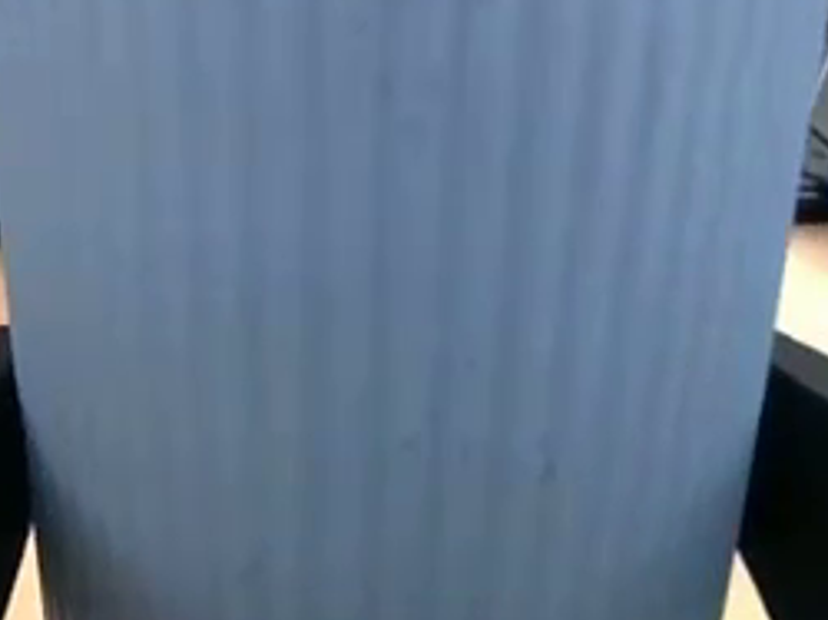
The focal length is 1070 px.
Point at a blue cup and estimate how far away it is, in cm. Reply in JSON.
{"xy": [392, 250], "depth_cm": 6.7}
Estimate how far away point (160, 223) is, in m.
0.072
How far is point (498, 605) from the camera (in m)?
0.074
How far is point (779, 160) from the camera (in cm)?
7.7
